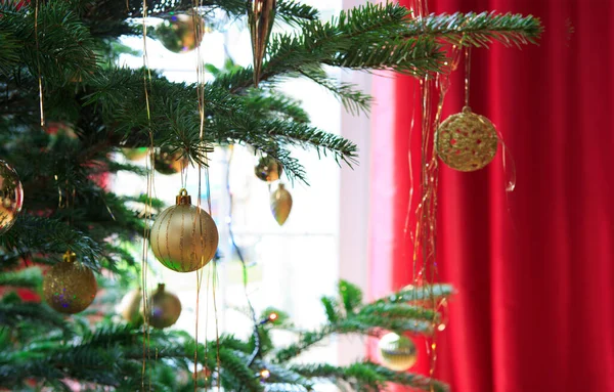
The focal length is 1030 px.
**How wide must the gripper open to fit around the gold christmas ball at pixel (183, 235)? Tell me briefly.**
0.059 m or so.

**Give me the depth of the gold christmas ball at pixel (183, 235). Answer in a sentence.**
I'd say 0.894 m.

